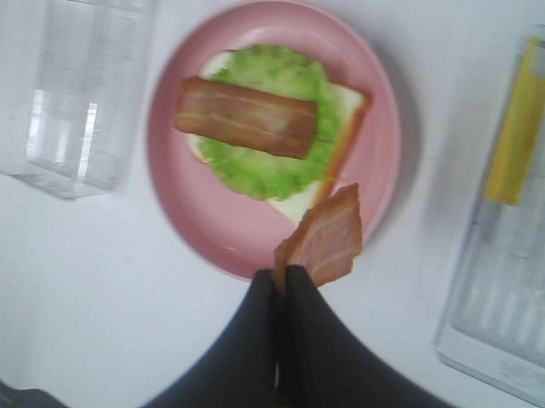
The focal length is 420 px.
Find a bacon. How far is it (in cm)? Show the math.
Location: (235, 115)
Edge pixels: (240, 145), (252, 89)
Size in the image = sqrt((252 - 240)^2 + (145 - 89)^2) = 57 px
Actual size: about 4.2 cm
Depth = focal length * actual size / size in the image = 420 * 4.2 / 57 = 30.9 cm
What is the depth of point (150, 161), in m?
0.350
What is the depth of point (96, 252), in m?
0.416
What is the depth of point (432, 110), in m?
0.294
